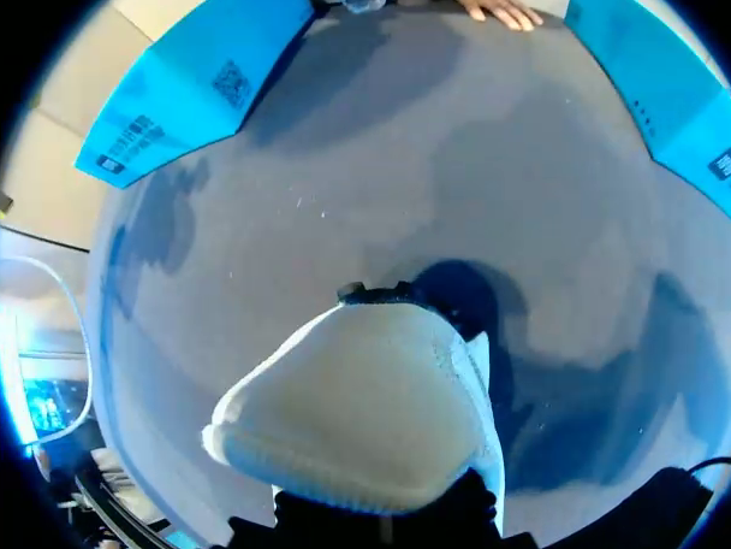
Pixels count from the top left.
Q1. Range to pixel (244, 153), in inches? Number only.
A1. 7.6

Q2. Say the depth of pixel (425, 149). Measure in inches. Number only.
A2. 5.9

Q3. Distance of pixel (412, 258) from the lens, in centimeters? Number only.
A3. 14.1

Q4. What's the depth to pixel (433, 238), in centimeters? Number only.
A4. 14.0

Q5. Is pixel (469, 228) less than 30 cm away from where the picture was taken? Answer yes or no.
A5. yes

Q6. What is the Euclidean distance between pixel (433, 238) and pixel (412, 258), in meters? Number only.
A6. 0.016

